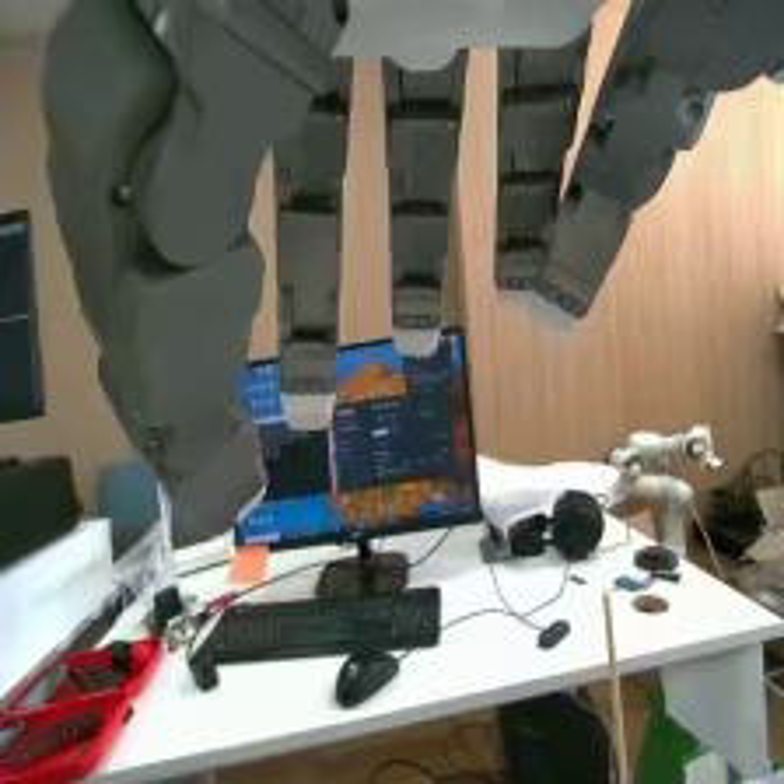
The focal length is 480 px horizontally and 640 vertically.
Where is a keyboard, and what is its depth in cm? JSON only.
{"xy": [407, 617], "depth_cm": 87.0}
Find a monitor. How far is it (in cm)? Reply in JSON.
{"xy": [397, 456], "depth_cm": 105.3}
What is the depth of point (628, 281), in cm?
274.3
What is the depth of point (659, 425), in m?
2.81
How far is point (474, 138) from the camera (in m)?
2.66
